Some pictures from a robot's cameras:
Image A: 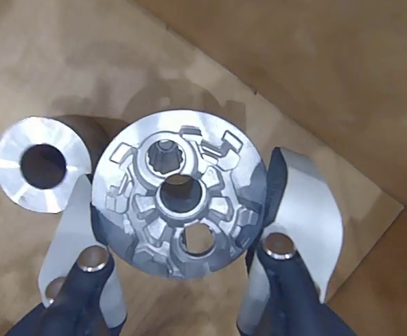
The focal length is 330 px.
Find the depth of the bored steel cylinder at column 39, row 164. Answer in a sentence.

Looking through the camera, the bored steel cylinder at column 39, row 164 is about 13.3 cm away.

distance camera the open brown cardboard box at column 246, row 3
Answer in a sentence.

The picture puts the open brown cardboard box at column 246, row 3 at a depth of 8.7 cm.

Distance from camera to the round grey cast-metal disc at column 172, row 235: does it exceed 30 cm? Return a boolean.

False

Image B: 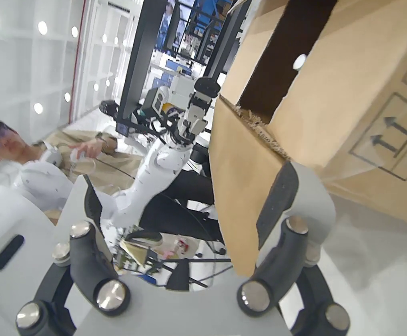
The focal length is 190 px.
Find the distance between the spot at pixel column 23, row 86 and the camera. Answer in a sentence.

In camera coordinates, the spot at pixel column 23, row 86 has a depth of 350.2 cm.

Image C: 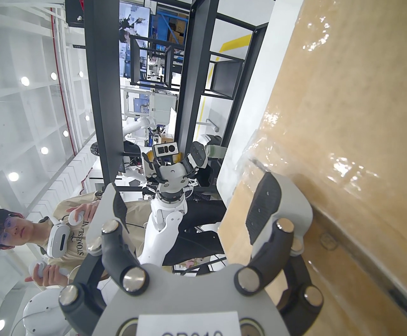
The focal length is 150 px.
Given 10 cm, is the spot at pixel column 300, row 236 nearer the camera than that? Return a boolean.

True

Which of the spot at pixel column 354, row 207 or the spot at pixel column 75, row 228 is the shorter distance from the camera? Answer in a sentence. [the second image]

Of the spot at pixel column 354, row 207 and the spot at pixel column 75, row 228, the one in front from the camera's view is the spot at pixel column 75, row 228.

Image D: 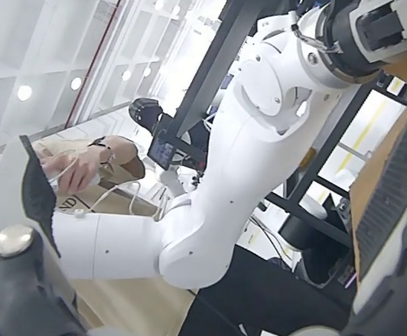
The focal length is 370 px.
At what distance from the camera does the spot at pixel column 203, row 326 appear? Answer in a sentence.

Looking through the camera, the spot at pixel column 203, row 326 is about 90.1 cm away.

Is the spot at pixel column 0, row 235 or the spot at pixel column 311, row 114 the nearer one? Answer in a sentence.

Of the spot at pixel column 0, row 235 and the spot at pixel column 311, row 114, the one in front from the camera's view is the spot at pixel column 0, row 235.

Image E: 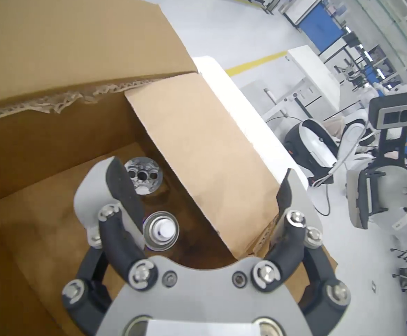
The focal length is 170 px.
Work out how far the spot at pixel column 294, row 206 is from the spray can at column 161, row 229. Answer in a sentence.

Measured in 3D, the distance from the spot at pixel column 294, row 206 to the spray can at column 161, row 229 is 13.8 cm.

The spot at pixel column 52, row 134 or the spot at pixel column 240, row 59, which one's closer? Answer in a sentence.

Measured from the camera, the closer of the spot at pixel column 240, row 59 and the spot at pixel column 52, row 134 is the spot at pixel column 52, row 134.

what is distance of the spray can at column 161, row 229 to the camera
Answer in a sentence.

The z-distance from the camera to the spray can at column 161, row 229 is 17.9 cm.

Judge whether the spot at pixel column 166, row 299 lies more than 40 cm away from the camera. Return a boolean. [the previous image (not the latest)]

True

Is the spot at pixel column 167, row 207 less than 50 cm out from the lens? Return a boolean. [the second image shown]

False

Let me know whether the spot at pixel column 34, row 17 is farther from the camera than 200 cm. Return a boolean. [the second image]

True

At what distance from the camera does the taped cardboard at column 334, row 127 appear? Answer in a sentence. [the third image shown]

The camera sees the taped cardboard at column 334, row 127 at a depth of 7.5 cm.

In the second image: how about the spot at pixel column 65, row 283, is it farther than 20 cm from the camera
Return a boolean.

False

